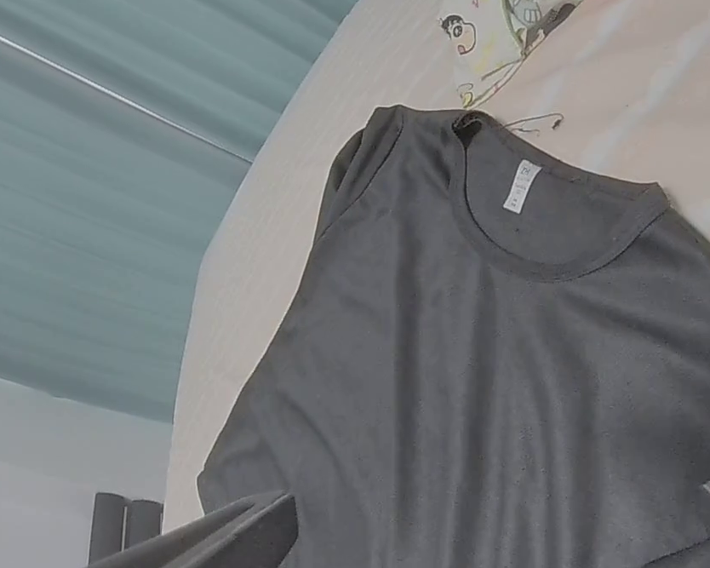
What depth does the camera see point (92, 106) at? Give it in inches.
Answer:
Approximately 58.6 in.
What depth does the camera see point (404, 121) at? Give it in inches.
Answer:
Approximately 16.0 in.
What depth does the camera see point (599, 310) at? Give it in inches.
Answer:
Approximately 6.9 in.
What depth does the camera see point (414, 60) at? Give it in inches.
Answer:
Approximately 19.8 in.
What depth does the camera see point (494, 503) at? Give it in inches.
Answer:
Approximately 7.5 in.
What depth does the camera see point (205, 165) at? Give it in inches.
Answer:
Approximately 66.9 in.
